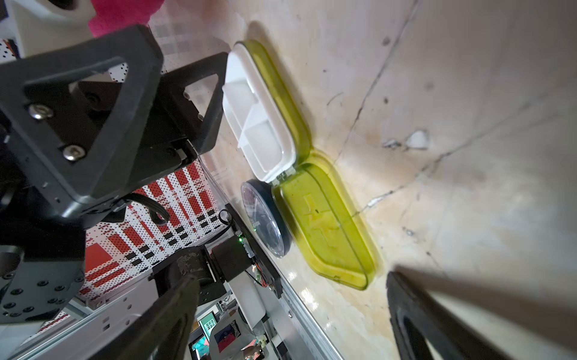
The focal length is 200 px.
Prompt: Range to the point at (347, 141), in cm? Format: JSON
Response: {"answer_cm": 8.7}

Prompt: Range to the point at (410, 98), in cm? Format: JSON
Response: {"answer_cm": 6.0}

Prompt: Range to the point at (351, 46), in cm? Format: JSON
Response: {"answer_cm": 6.9}

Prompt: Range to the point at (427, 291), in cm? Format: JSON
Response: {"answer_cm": 8.4}

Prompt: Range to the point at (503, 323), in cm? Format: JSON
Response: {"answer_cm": 6.4}

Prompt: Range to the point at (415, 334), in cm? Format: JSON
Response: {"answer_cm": 8.2}

